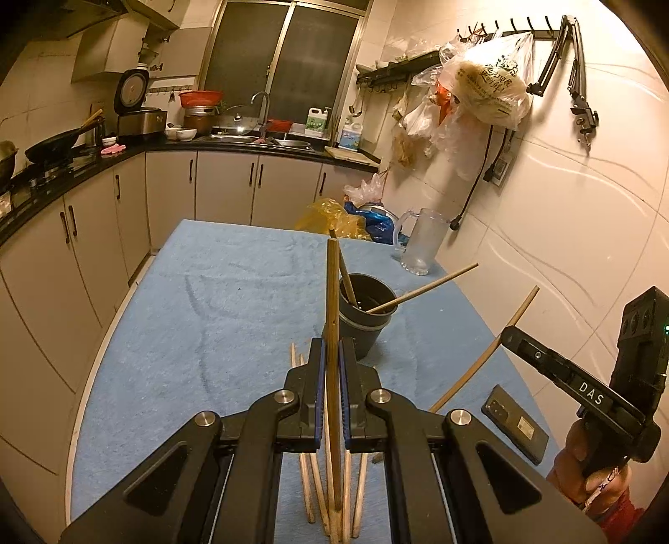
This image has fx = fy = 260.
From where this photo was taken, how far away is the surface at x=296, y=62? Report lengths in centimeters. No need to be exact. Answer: Approximately 140 cm.
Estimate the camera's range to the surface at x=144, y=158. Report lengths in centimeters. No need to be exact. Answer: Approximately 106 cm.
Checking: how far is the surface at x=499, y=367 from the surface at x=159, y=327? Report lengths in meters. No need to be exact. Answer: Approximately 0.58 m.
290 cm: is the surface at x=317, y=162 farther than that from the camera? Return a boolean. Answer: False
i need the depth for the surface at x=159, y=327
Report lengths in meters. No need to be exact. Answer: Approximately 0.30 m.
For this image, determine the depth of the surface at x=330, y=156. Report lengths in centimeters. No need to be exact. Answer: Approximately 136 cm.
